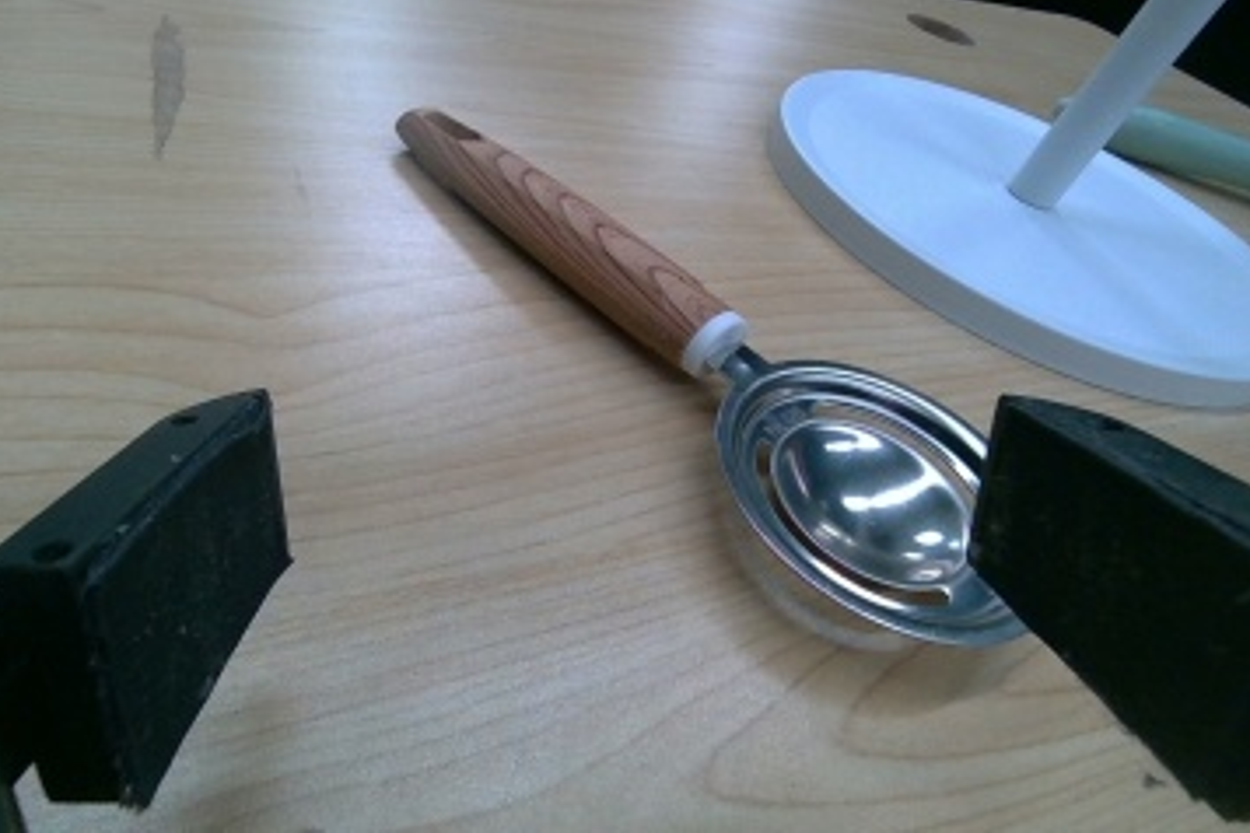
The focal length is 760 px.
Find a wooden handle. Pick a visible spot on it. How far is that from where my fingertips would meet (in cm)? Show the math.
Where the fingertips would meet: at (618, 426), depth ≈ 11.2 cm
Wooden handle: at (625, 278), depth ≈ 18.1 cm
Ahead = object depth − fingertip depth = 18.1 − 11.2 = 6.9 cm
Right of the fingertips ≈ 0.8 cm
Down from the fingertips ≈ -3.4 cm
Straight-line distance = √(ahead² + right² + down²) = √(6.9² + 0.8² + (-3.4)²) = 7.7 cm
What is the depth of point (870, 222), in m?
0.245
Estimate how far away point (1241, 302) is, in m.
0.273
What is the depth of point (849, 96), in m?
0.324
